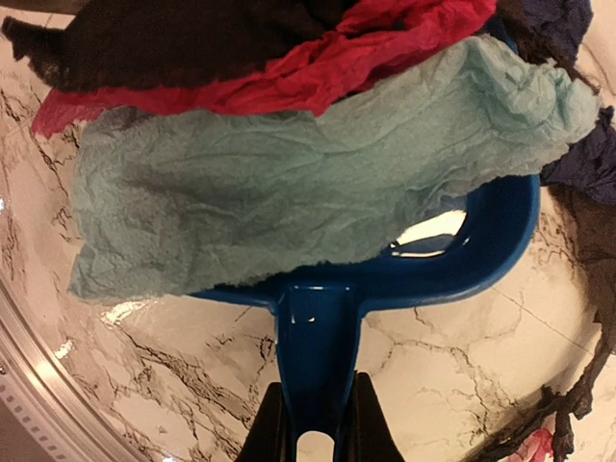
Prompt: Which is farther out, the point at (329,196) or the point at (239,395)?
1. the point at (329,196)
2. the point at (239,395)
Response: 2

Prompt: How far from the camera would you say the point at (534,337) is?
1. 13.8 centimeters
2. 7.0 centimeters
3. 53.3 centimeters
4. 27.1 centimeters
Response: 1

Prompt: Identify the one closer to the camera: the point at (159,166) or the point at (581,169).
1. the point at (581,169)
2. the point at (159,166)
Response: 2

